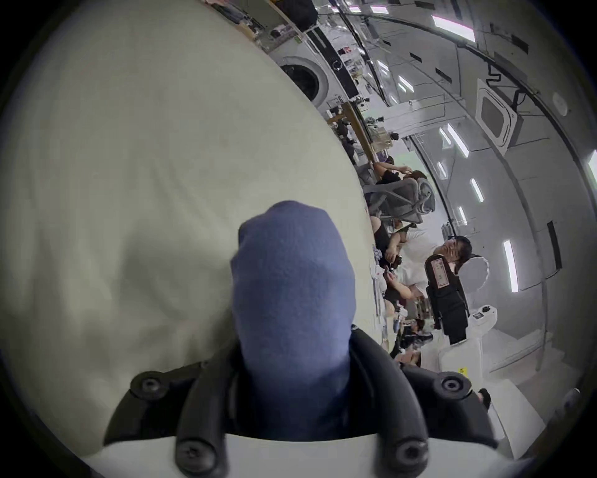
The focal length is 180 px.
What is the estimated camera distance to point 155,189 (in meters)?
0.107

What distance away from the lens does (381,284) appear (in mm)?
802

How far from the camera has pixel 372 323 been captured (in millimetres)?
551

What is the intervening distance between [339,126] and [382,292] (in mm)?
4930

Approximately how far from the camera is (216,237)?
153 millimetres

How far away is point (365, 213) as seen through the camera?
36.90 inches

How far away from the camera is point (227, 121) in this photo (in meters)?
0.193

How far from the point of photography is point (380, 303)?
72.7cm

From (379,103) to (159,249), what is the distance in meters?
8.274

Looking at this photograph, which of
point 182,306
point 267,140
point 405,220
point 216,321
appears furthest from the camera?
point 405,220

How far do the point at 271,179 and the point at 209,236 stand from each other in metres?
0.143

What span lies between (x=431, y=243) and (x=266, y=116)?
1.479 m

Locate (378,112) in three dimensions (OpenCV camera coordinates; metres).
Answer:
(2.814, -4.494, 4.819)

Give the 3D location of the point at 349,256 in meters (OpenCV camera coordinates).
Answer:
(0.142, 0.048, 0.479)

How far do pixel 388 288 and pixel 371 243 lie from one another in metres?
0.529

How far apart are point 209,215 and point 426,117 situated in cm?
749.6

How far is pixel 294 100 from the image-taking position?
489 mm

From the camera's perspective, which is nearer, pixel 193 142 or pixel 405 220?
pixel 193 142

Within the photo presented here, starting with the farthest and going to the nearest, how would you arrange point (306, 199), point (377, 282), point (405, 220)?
point (405, 220)
point (377, 282)
point (306, 199)

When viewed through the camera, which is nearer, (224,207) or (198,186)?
(198,186)

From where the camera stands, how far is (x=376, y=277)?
0.760 m

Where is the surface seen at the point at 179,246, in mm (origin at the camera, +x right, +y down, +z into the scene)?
(-94, 5, 120)

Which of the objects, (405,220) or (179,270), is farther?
(405,220)
